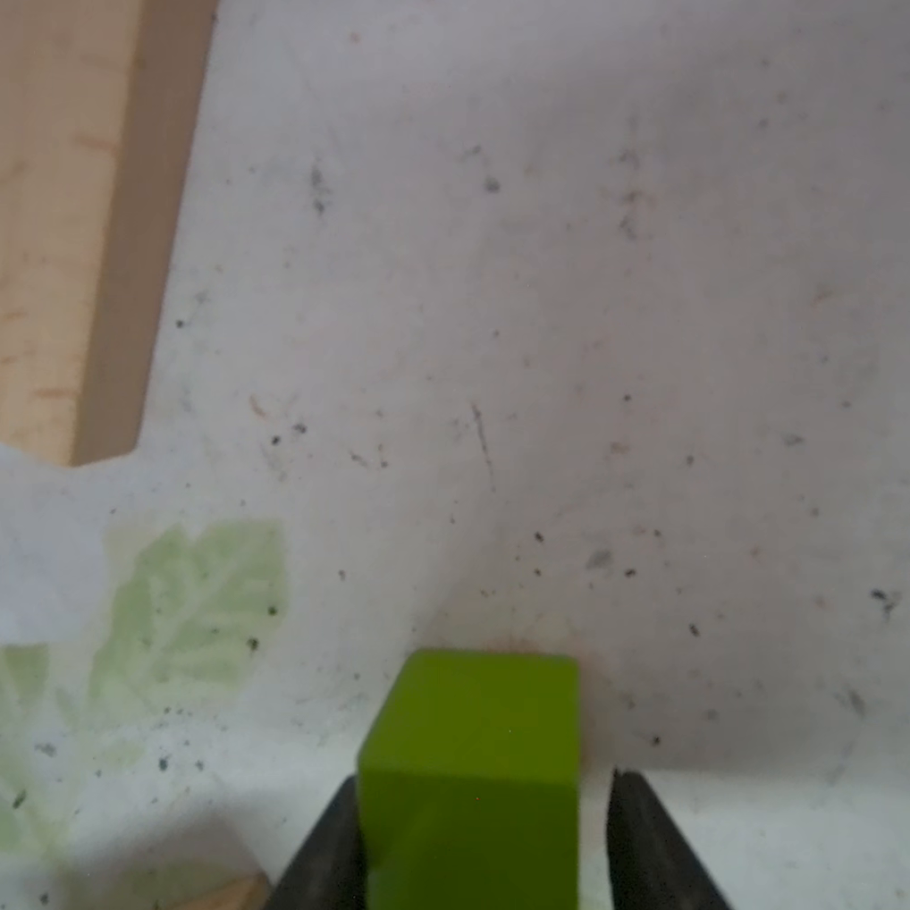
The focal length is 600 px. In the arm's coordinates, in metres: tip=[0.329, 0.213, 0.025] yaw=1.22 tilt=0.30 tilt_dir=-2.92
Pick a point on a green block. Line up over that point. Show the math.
Green block: pixel (475, 789)
Going straight down, the gripper lands at: (485, 809)
Gap right in the picture: about 0.002 m
Gap up in the picture: about 0.016 m
Picture right, in the arm's axes = (cos(yaw), sin(yaw)) = (cos(1.22), sin(1.22)) = (0.344, 0.939)
Picture up, in the arm's axes = (-sin(yaw), cos(yaw)) = (-0.939, 0.344)
Move = gap right * picture right + gap up * picture up = 0.002 * (0.344, 0.939) + 0.016 * (-0.939, 0.344) = (-0.014, 0.007) m
New position = tip + move = (0.329, 0.213) + (-0.014, 0.007) = (0.315, 0.220) m
Distance to move = sqrt((-0.014)^2 + 0.007^2) = 0.016 m
Lined up before the move (within 0.02 m)? 0.016 < 0.02, so yes
